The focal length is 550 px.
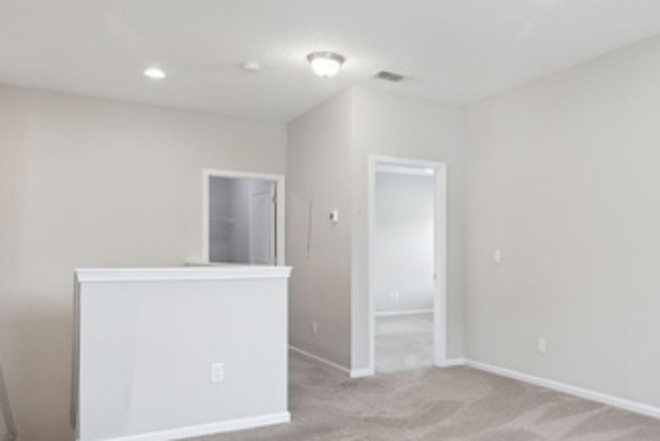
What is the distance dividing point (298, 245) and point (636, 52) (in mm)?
4084

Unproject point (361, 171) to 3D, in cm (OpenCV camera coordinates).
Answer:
(35, -45, 540)

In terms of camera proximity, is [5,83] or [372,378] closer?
[372,378]

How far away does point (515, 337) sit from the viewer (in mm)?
4940

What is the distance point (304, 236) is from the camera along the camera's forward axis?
648 cm

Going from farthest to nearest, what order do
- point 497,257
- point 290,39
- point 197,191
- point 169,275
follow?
point 197,191 > point 497,257 > point 290,39 > point 169,275

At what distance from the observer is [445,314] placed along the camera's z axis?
5.58m

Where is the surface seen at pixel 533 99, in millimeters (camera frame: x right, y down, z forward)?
(1902, -1104, 4941)

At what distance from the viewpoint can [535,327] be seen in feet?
15.4

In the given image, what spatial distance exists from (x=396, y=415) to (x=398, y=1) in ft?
9.24

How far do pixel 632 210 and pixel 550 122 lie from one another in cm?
121

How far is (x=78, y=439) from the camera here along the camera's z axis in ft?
11.2

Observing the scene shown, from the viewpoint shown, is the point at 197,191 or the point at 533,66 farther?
the point at 197,191

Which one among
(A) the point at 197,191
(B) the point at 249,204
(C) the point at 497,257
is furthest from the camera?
(B) the point at 249,204

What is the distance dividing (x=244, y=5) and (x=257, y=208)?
4.69 meters

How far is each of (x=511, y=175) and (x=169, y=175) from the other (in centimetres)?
380

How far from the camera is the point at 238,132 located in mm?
6967

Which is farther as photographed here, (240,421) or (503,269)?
(503,269)

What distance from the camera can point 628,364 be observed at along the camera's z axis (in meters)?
3.79

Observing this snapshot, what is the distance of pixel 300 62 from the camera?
4884 millimetres

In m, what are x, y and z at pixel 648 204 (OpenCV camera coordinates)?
(2.36, -0.12, 3.75)

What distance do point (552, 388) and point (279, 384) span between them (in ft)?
7.69

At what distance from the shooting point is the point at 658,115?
374cm
